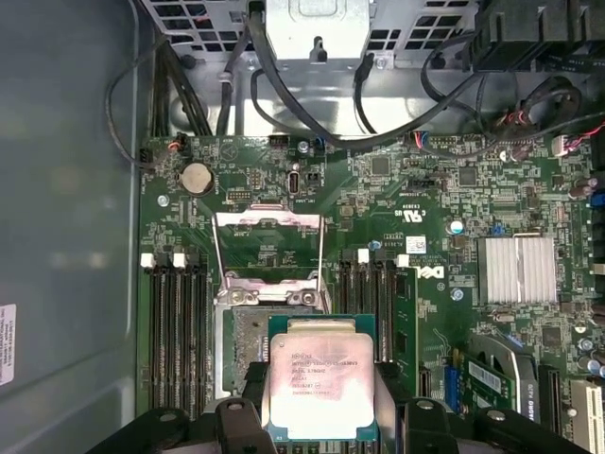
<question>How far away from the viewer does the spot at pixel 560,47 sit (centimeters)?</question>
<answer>18.4cm</answer>
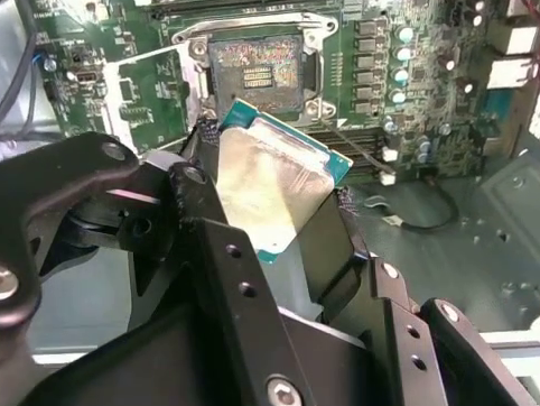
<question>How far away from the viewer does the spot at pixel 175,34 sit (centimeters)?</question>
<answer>27.4cm</answer>
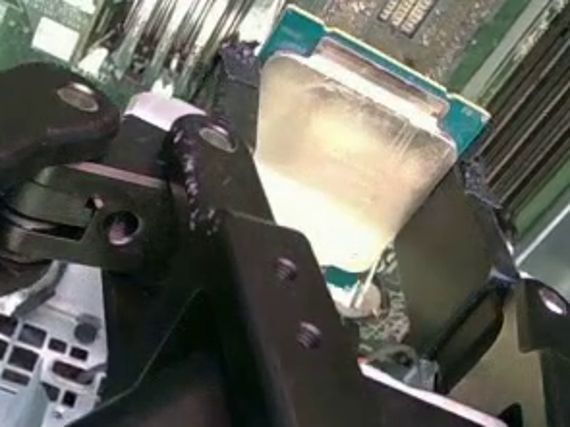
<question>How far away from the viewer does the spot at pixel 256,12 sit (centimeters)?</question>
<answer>24.4cm</answer>
